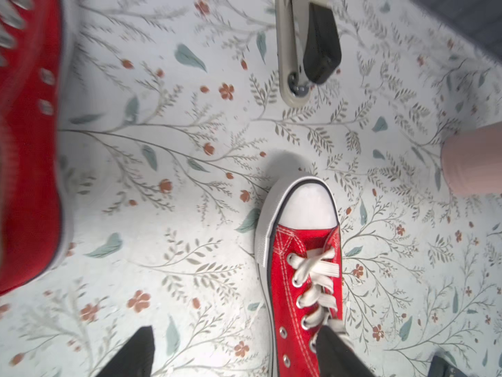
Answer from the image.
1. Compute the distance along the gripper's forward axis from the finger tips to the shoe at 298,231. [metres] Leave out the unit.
0.106
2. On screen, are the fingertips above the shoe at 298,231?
no
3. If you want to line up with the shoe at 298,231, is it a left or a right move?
right
